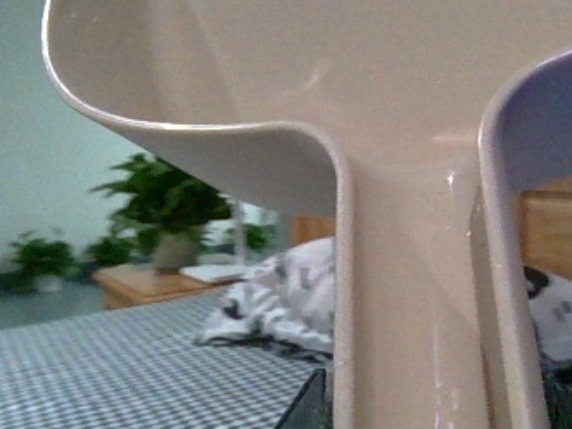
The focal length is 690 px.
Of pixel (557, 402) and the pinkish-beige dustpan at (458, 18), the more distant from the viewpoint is the pinkish-beige dustpan at (458, 18).
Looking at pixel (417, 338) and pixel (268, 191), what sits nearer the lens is pixel (417, 338).
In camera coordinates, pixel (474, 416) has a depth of 3.6 inches.
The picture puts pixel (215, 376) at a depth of 40.5 inches.
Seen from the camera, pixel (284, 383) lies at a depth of 38.5 inches.
